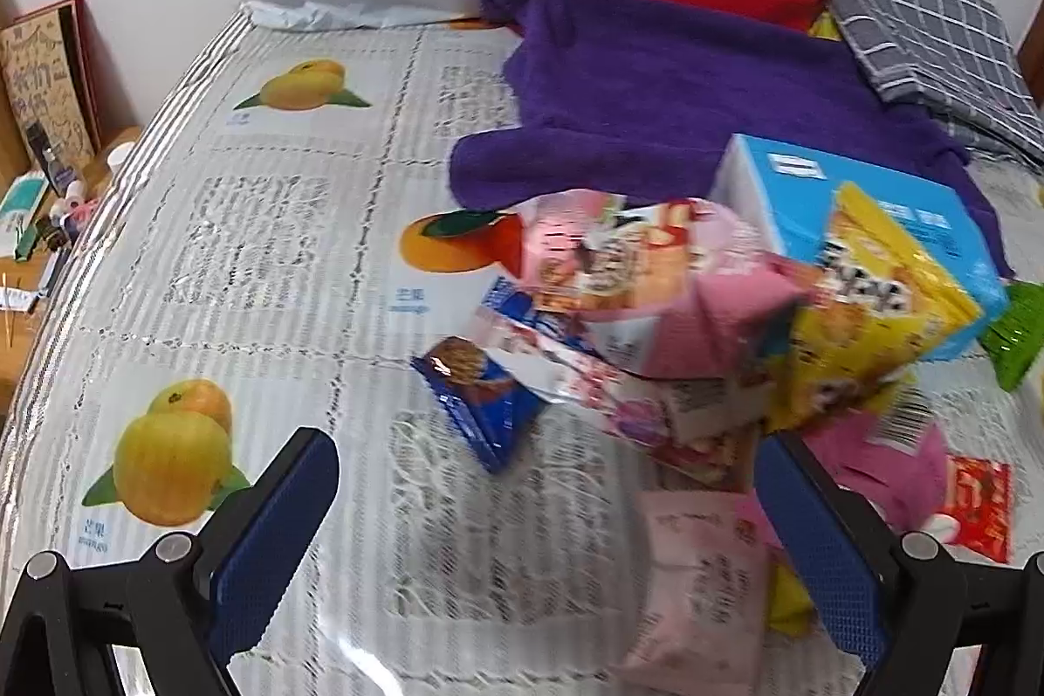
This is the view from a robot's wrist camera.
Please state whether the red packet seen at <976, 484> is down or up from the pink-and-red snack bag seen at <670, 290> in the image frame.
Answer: down
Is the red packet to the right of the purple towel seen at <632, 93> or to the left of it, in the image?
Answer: right
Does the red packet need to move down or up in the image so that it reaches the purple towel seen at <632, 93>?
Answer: up
